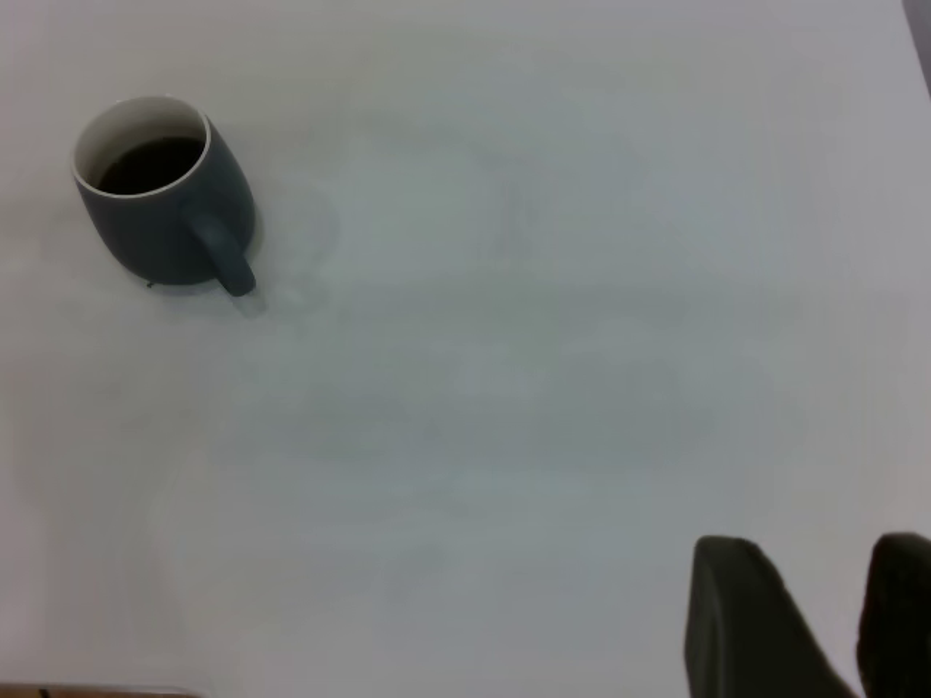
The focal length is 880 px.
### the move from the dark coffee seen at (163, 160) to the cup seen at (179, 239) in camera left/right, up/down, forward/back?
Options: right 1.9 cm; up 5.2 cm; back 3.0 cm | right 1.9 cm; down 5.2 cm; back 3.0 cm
right 1.9 cm; down 5.2 cm; back 3.0 cm

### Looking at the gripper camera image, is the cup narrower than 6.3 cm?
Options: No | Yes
No

